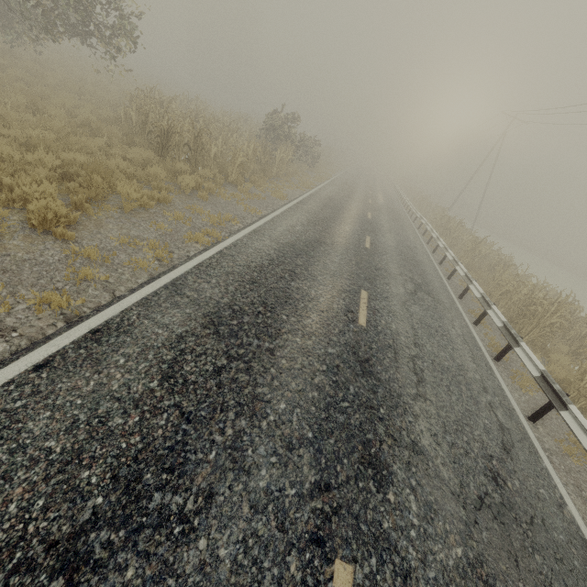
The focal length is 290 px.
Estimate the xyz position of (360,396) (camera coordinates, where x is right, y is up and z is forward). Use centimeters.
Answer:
(100, -154, 437)

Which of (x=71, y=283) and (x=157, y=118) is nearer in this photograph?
(x=71, y=283)

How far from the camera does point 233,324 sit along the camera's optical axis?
15.3ft

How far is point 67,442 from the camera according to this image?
8.42 ft

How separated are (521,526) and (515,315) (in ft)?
32.0

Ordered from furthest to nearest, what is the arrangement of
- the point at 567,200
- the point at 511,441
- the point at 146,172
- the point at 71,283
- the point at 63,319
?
1. the point at 567,200
2. the point at 146,172
3. the point at 511,441
4. the point at 71,283
5. the point at 63,319

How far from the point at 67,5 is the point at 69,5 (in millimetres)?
57

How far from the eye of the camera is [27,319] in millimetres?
3627

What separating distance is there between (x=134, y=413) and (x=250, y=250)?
486cm

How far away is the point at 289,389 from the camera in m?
3.96

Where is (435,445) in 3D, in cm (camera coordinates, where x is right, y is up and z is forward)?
(201, -216, 417)

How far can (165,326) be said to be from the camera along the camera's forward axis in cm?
413

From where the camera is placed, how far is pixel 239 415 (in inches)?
132

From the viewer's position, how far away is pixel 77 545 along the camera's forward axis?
2.07m

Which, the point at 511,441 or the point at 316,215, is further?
the point at 316,215

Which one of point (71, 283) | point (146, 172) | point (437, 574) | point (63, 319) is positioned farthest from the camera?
point (146, 172)

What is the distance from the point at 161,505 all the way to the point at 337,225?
1143 cm

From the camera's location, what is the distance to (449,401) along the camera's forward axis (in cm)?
521

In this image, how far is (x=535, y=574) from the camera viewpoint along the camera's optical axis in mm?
3221

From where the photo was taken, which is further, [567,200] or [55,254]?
[567,200]

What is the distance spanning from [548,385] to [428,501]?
4.42m
